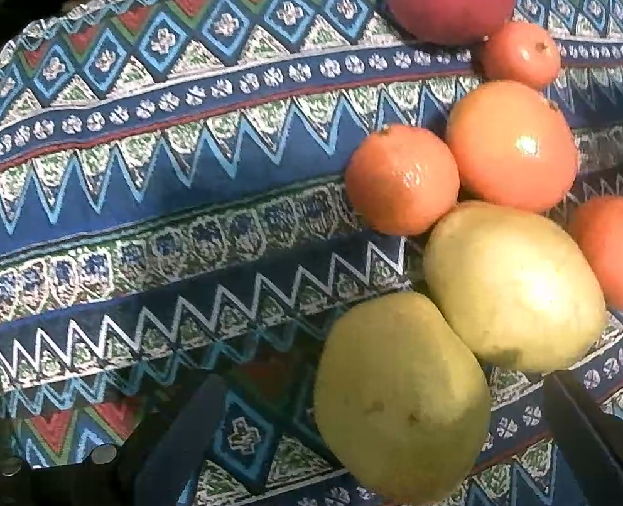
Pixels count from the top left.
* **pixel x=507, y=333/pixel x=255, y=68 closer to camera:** Pixel x=507, y=333.
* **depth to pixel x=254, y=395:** 0.16 m.
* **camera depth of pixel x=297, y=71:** 0.19 m.
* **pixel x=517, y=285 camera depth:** 0.11 m.
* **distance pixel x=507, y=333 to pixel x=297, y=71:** 0.16 m.
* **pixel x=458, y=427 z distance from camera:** 0.10 m.
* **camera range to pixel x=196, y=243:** 0.17 m.
